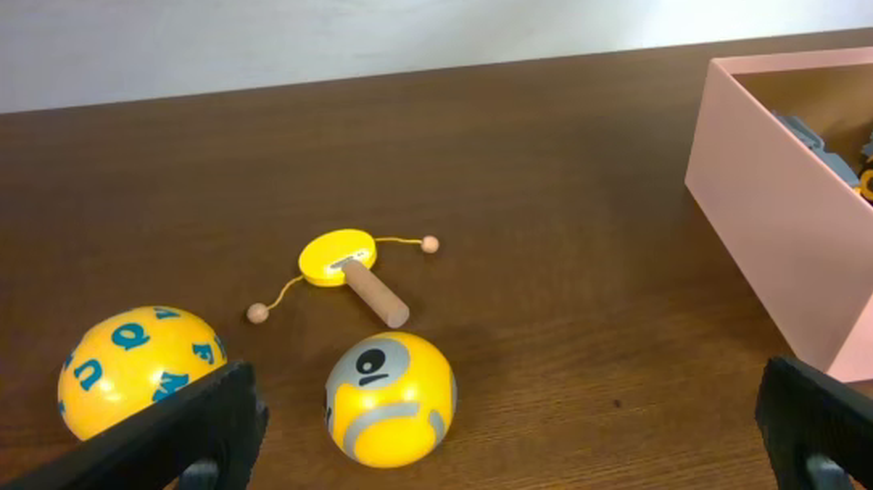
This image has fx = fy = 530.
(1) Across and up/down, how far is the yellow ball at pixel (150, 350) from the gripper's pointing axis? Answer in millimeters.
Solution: 157 millimeters to the left; 84 millimeters down
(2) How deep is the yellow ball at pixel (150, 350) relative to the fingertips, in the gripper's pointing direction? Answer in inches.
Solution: 4.0 inches
